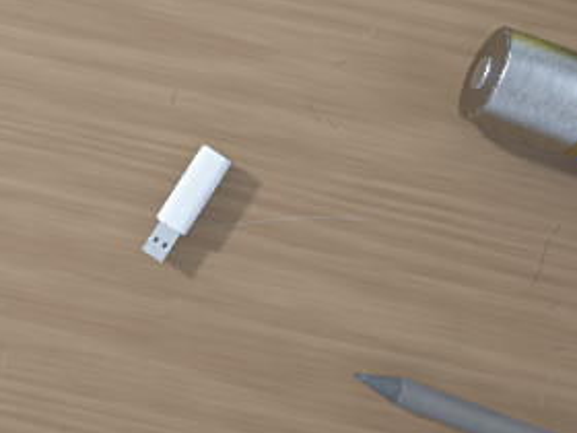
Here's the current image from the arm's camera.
the point at (402,368) observed depth: 28 cm
estimated depth of the pen located at (487,423): 27 cm
the battery located at (573,104) camera distance: 24 cm
line length the point at (5,361) to the plug located at (186,201): 9 cm
